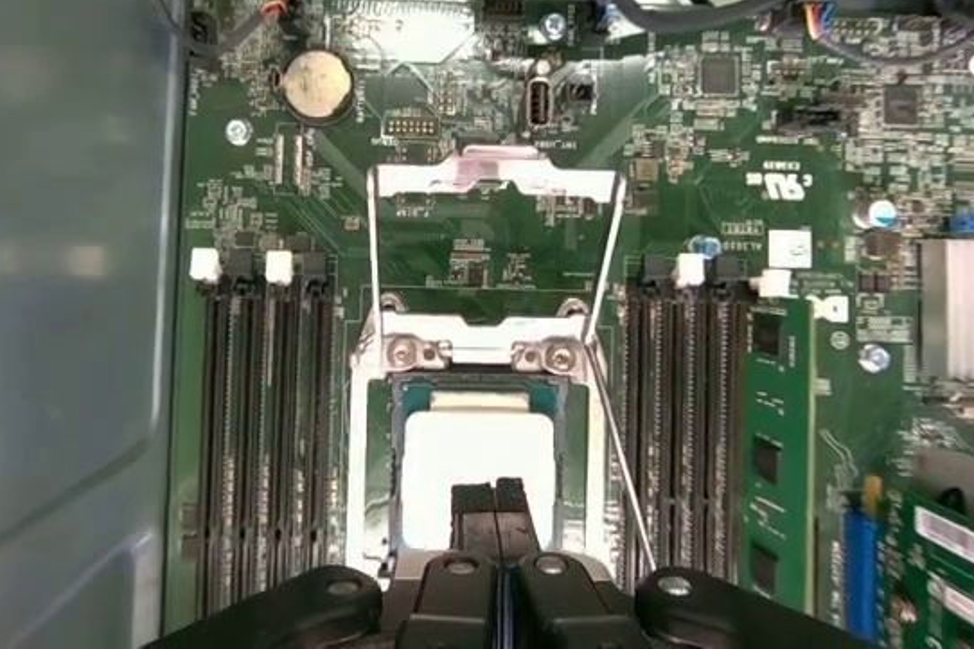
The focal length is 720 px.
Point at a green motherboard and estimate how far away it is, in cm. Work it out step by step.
Pixel: (658, 207)
Endpoints: (178, 310), (936, 327)
Span in the image = sqrt((936 - 178)**2 + (327 - 310)**2) = 758 px
Actual span ~ 22.7 cm
Distance from the camera = focal length * actual span / span in the image = 720 * 22.7 / 758 = 21.6 cm
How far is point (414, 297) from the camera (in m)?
0.213
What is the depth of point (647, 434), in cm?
21.0
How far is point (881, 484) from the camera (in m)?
0.202
